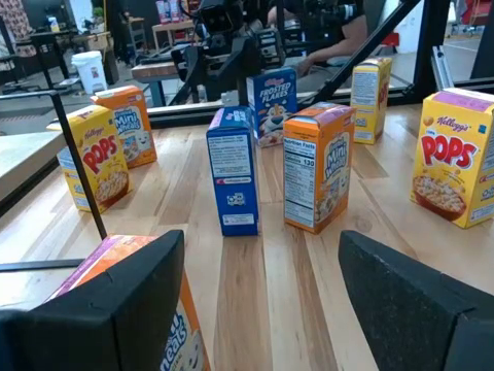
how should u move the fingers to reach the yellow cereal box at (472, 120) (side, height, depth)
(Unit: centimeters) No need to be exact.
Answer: Right: 20 cm; up: 1 cm; forward: 21 cm
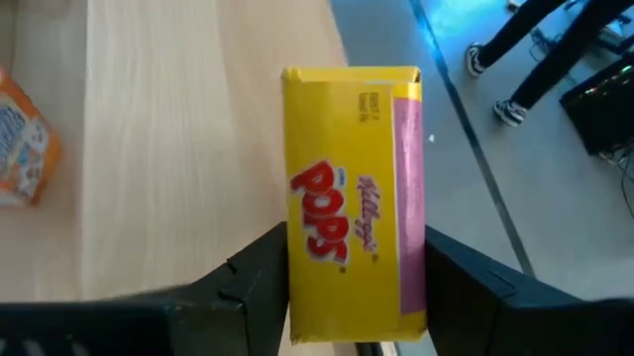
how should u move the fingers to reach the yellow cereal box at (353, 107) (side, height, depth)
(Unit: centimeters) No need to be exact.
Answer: Left: 0 cm; up: 4 cm; back: 1 cm
